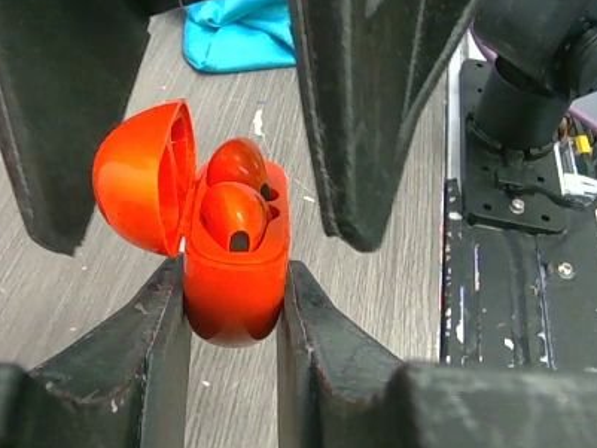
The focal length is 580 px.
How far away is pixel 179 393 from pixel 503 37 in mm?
363

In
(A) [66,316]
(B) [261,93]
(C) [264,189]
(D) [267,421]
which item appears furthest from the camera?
(B) [261,93]

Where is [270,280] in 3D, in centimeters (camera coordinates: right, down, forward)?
(-0.5, 1.0, 10.7)

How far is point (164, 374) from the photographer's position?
0.09 m

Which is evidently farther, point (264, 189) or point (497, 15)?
point (497, 15)

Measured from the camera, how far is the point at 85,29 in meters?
0.14

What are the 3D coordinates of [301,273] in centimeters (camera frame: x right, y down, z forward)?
(0.0, 1.1, 13.4)

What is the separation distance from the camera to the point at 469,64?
1.796 feet

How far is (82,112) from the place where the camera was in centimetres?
13.6

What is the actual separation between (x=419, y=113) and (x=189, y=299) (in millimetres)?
55

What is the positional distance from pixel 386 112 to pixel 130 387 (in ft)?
0.19

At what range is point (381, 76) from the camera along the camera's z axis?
0.10m

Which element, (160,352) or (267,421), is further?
(267,421)

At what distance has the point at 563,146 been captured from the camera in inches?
19.67

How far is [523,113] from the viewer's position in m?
0.44

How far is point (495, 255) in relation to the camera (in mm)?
411

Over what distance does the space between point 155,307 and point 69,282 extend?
28.0 cm

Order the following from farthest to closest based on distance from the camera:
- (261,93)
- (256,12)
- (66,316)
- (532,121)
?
(256,12)
(261,93)
(532,121)
(66,316)

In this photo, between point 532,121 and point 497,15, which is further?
point 532,121

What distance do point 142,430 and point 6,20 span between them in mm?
94

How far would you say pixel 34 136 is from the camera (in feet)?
0.40

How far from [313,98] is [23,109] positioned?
69mm

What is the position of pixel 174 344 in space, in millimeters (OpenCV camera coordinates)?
(-23, 22, 106)
